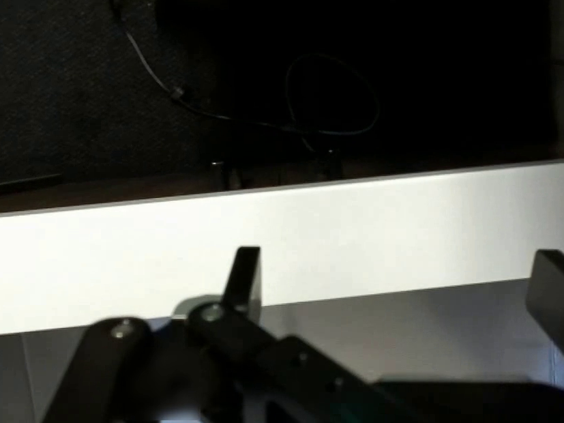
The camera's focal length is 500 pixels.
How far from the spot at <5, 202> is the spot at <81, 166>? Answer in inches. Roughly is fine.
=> 16 inches
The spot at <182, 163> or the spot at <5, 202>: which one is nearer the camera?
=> the spot at <5, 202>
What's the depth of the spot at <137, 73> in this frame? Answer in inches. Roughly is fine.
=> 45 inches
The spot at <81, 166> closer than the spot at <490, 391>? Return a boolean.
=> false
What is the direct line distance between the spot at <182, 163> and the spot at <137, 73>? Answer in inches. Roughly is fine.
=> 9 inches
